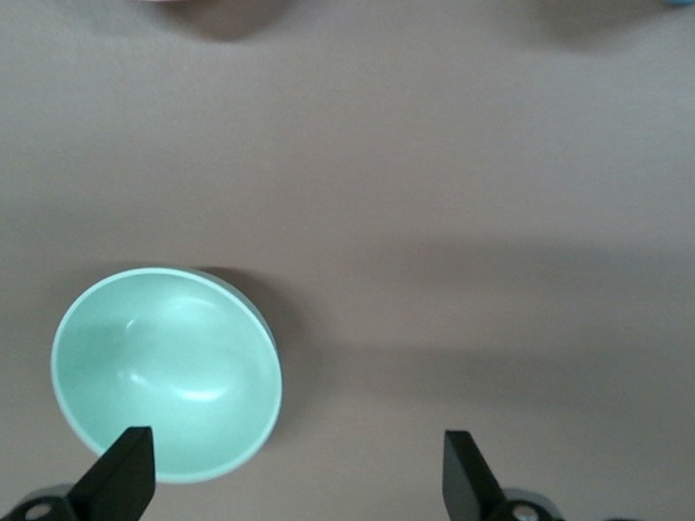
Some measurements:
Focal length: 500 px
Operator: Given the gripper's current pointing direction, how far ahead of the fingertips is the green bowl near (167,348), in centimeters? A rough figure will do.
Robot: About 17 cm
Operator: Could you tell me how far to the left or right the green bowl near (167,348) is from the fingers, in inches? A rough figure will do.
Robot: 4 in left
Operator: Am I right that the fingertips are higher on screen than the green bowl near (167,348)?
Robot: No
